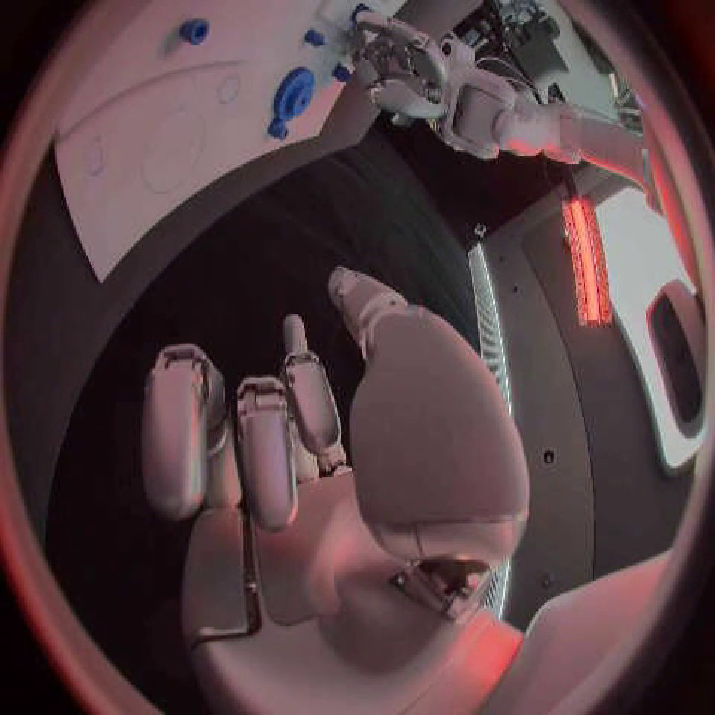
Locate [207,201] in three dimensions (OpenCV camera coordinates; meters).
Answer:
(-0.177, -0.154, 0.180)

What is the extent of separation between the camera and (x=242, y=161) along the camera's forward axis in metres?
0.19

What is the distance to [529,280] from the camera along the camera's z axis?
4.903ft

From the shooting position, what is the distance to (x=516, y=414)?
117.6 cm

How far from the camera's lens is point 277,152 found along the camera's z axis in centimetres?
25.1

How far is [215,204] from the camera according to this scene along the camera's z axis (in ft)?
0.66

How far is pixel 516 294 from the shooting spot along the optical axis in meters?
1.61

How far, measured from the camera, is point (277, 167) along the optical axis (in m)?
0.29

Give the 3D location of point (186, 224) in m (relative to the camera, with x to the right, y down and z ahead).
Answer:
(-0.194, -0.126, 0.168)

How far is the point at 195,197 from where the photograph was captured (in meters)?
0.15

